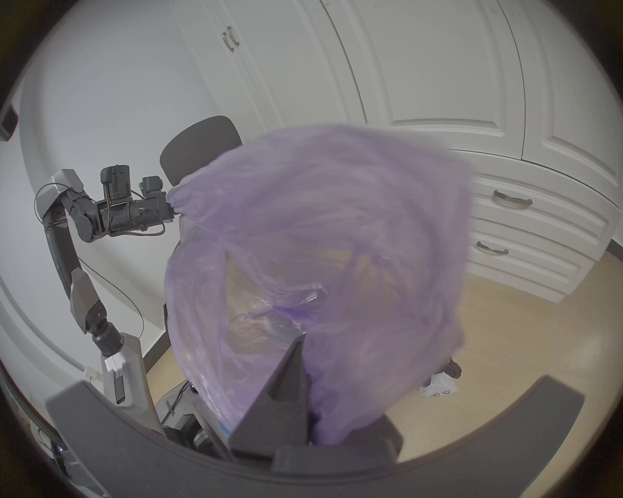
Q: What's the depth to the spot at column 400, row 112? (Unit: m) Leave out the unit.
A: 0.315
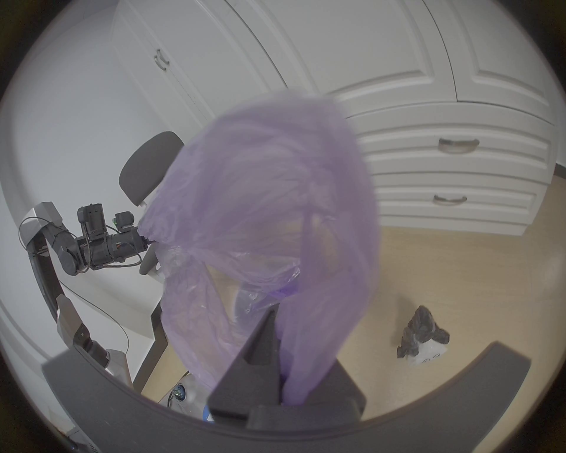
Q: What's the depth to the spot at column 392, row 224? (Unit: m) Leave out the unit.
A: 0.529
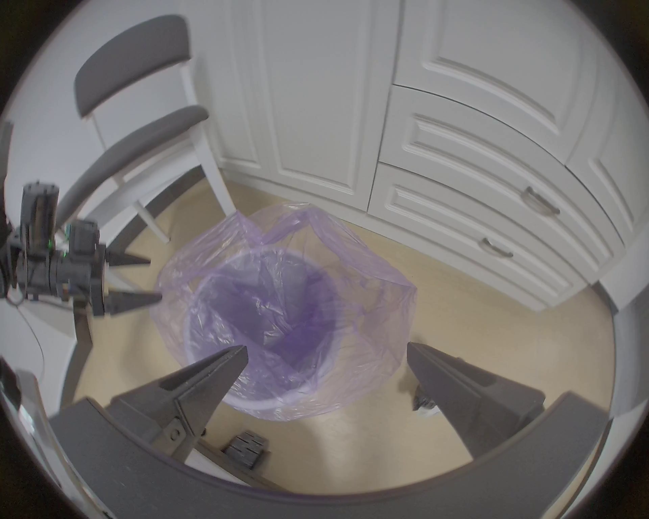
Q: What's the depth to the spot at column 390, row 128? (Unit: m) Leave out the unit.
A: 0.317
